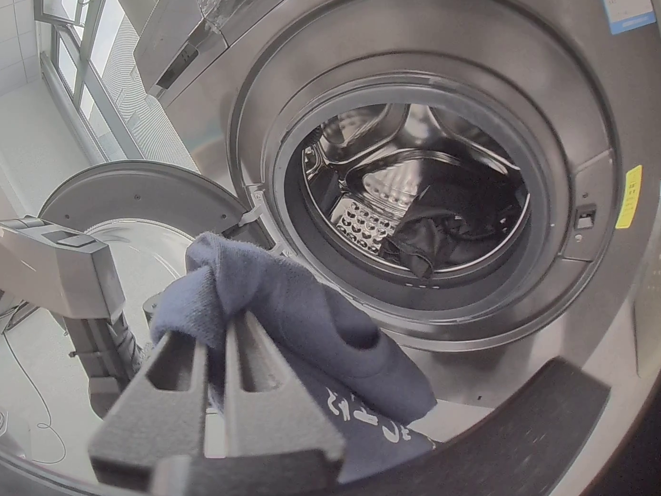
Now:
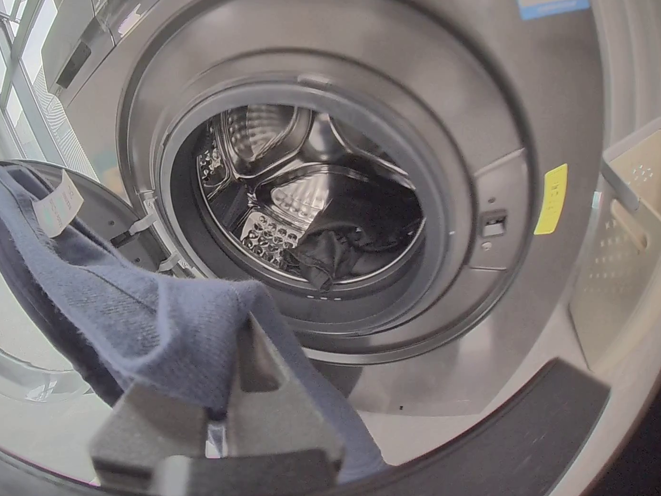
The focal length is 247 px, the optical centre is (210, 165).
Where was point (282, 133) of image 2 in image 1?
[376, 119]
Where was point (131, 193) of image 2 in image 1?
[238, 185]
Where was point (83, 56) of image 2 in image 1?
[188, 58]
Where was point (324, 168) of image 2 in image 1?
[416, 153]
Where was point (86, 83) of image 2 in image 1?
[192, 83]
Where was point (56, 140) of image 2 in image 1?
[129, 129]
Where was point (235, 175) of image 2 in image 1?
[325, 161]
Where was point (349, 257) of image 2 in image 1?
[446, 245]
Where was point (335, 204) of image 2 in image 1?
[432, 191]
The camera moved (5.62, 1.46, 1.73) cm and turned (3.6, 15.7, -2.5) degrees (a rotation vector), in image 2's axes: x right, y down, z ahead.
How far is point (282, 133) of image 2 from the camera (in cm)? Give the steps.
In image 1: (376, 119)
Lens distortion: too large to triangulate
Depth ≈ 49.9 cm
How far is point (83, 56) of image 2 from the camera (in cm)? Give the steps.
In image 1: (188, 58)
Lens distortion: too large to triangulate
Depth ≈ 27.9 cm
